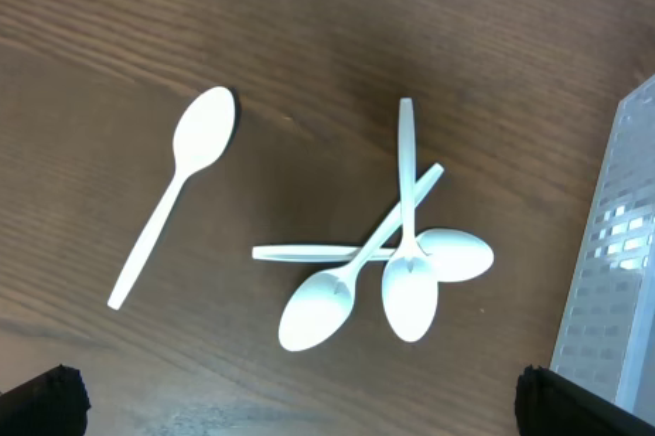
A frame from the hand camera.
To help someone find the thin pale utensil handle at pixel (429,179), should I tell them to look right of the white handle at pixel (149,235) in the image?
yes
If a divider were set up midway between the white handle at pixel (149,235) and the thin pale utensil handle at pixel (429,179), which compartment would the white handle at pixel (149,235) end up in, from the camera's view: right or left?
left
